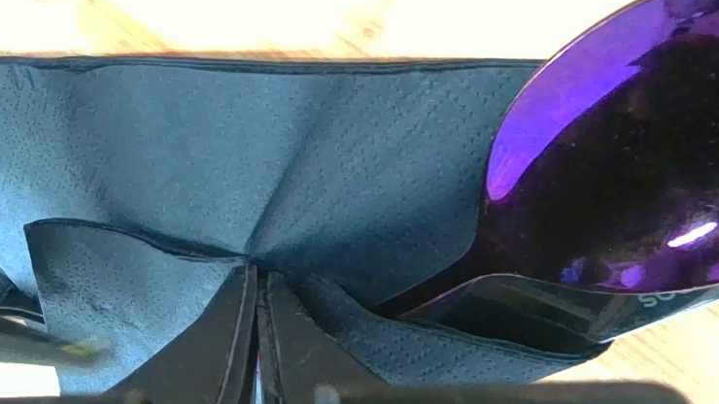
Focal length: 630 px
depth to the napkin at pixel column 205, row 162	136 millimeters
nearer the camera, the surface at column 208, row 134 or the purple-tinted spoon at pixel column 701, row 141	the purple-tinted spoon at pixel column 701, row 141
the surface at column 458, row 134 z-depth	110 millimeters
